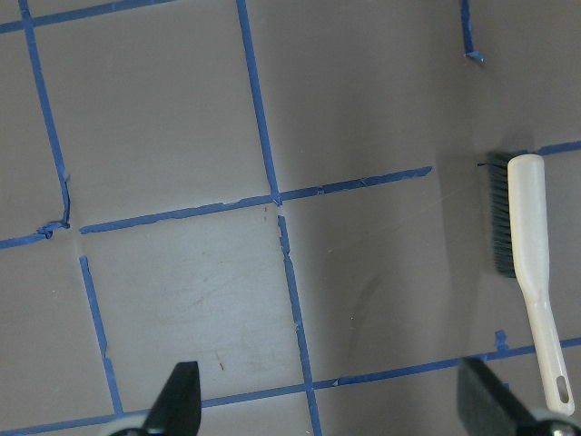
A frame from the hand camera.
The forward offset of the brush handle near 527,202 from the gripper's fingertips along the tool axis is 11.8 in.
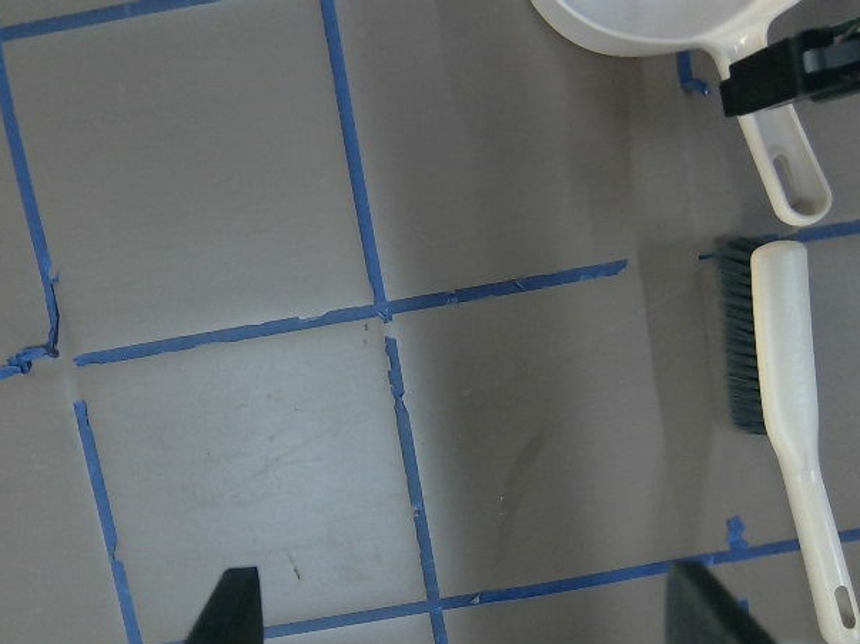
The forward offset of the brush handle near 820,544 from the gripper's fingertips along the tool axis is 11.1 in.
